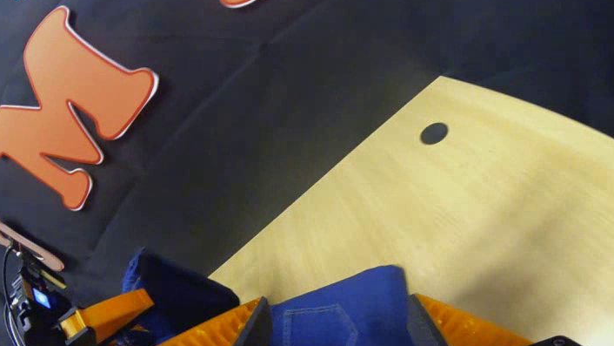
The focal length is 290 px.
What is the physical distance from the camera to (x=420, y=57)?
1.598 feet

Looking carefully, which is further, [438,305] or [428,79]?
[428,79]

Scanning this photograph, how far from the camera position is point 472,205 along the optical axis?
295mm

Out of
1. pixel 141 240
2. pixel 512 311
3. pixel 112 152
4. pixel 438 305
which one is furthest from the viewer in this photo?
pixel 141 240

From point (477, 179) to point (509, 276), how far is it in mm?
158

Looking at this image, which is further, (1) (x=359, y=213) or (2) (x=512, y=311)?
(1) (x=359, y=213)

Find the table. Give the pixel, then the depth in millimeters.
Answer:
(511, 211), 247 millimeters

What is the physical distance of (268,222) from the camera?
63.0 cm

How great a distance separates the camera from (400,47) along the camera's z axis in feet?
1.53

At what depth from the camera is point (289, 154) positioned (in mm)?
540

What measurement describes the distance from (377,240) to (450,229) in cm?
11.3

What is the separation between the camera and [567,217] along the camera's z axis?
18.5 centimetres

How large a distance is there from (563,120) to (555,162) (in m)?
0.08

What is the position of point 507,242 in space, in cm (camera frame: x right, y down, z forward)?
(20.9, 8.2, 22.9)

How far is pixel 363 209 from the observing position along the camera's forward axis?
0.44 meters

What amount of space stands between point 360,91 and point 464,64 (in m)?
0.26

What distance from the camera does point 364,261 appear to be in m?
0.36

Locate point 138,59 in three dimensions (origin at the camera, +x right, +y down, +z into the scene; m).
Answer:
(-0.272, -0.206, 0.351)
